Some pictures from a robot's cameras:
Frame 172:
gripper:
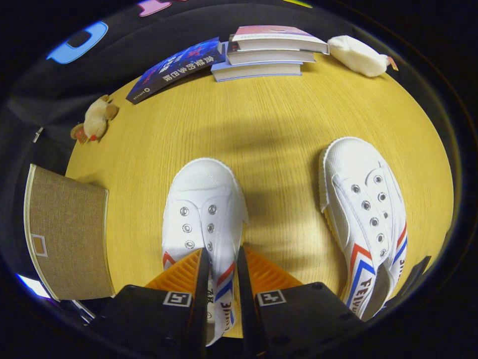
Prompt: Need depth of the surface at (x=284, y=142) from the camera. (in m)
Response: 0.194 m

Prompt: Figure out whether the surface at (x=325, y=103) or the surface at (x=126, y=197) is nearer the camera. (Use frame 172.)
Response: the surface at (x=325, y=103)

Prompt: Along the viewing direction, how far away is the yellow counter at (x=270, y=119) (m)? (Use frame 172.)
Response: 0.209 m

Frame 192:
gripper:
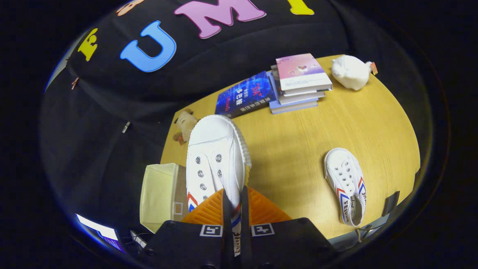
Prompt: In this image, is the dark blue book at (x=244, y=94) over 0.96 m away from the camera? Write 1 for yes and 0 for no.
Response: 0

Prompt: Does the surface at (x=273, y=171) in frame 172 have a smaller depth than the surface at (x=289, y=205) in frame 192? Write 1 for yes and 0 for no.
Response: 1

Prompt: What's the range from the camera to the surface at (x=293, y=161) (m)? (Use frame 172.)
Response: 0.185 m

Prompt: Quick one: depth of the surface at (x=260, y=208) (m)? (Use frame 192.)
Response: 0.096 m

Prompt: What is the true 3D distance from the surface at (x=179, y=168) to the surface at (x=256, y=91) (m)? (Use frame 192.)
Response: 0.382 m

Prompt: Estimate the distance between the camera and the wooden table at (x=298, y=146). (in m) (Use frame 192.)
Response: 0.355 m

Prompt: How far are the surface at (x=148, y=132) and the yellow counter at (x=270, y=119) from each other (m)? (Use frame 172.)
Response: 0.227 m

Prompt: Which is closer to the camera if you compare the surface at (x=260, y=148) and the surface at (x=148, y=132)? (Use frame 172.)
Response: the surface at (x=260, y=148)

